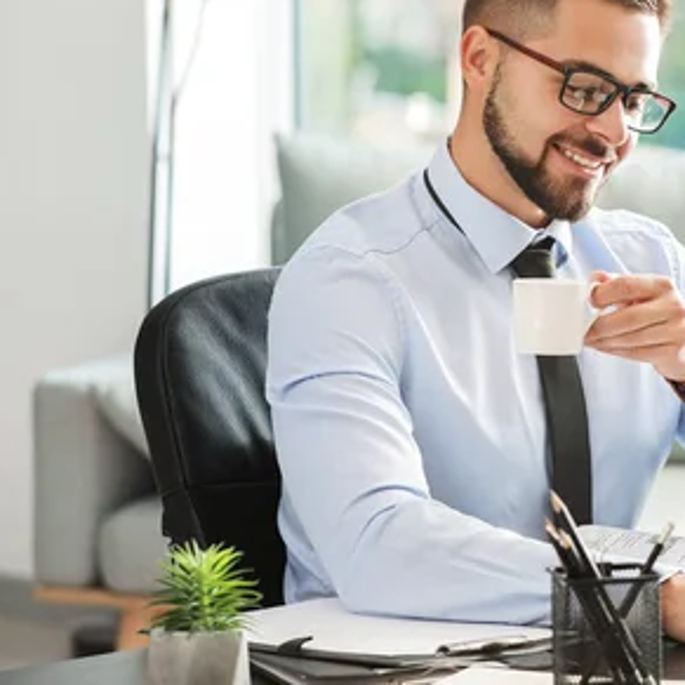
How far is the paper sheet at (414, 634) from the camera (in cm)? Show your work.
Opposite edges: (256, 611), (544, 640)
True size across the view ≈ 23.0 cm
Size in the image = √((544 − 256)² + (640 − 611)²) = 289 px
Focal length ≈ 3140 px
Distance = focal length × true size ÷ size in the image = 3140 × 23.0 ÷ 289 = 249.9 cm
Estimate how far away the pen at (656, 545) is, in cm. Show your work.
Opposite edges: (672, 522), (644, 573)
True size across the view ≈ 4.2 cm
Size in the image = √((672 − 644)² + (573 − 522)²) = 58 px
Distance = focal length × true size ÷ size in the image = 3140 × 4.2 ÷ 58 = 227.4 cm
